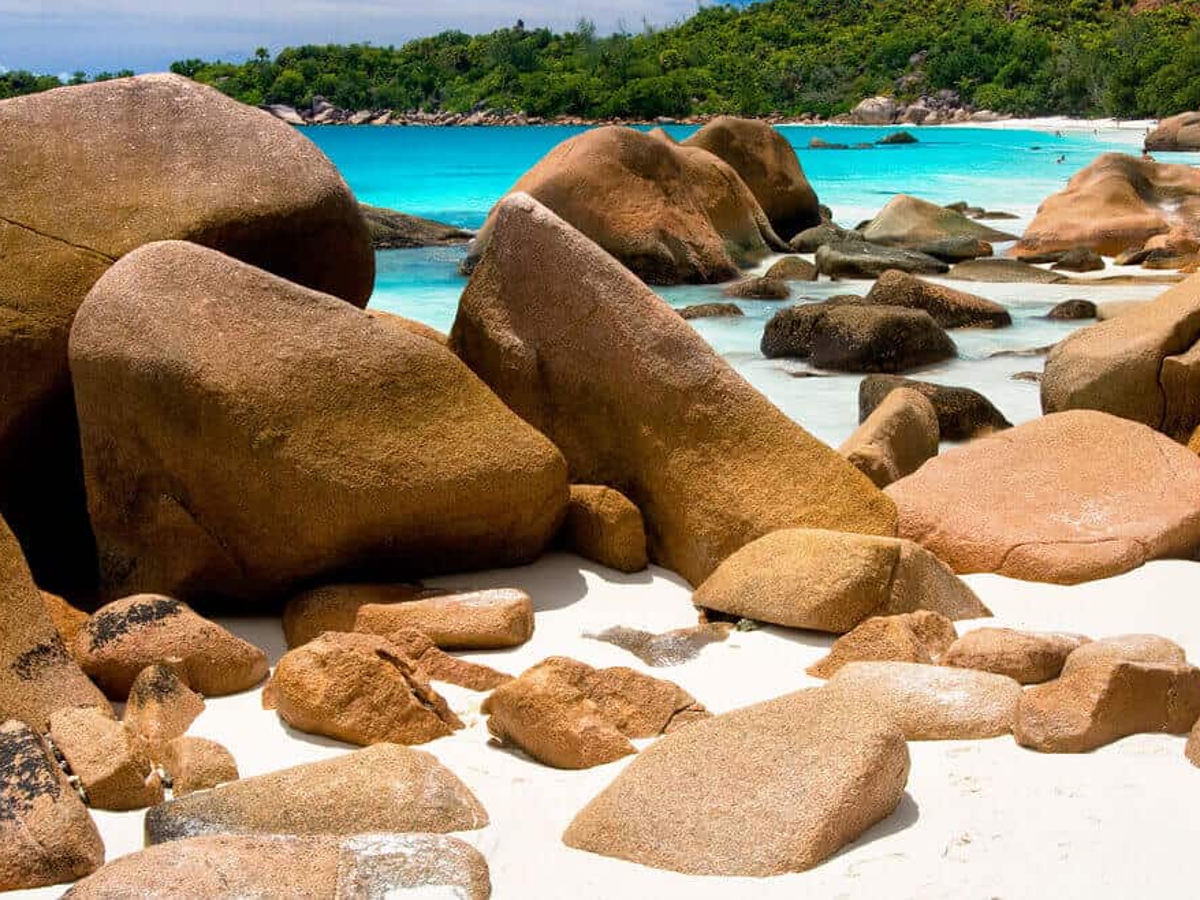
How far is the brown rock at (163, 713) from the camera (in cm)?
353.9
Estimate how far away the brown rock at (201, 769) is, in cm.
319.7
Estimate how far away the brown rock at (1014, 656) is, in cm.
371.5
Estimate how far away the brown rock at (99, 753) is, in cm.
311.1
